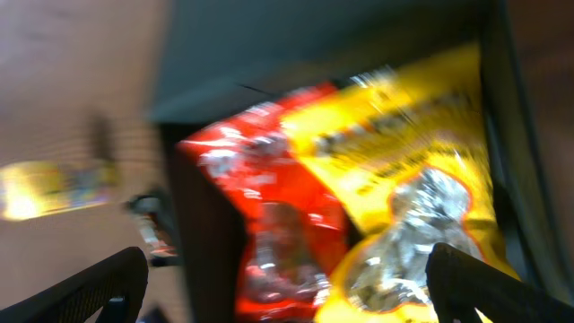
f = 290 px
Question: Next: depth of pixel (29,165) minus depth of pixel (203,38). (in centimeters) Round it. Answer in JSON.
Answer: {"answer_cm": 10}

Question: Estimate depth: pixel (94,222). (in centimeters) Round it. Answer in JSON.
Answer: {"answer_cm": 37}

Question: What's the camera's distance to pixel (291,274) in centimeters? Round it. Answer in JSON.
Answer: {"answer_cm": 19}

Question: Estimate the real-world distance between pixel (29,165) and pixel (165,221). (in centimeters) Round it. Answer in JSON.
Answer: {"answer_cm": 14}

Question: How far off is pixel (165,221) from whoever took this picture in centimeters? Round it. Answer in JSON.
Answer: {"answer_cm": 30}

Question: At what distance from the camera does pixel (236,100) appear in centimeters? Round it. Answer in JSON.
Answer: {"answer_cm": 17}

